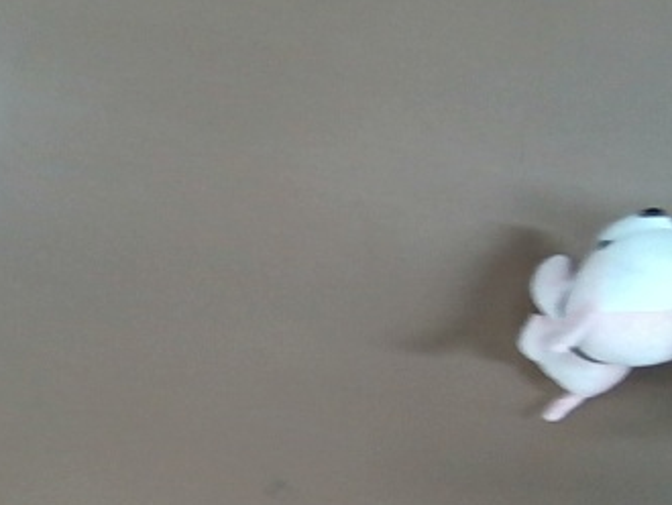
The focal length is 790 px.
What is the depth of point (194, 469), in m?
0.708
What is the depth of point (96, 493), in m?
0.707
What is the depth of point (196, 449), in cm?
70.6
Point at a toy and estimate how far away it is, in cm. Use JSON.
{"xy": [642, 300], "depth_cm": 55.0}
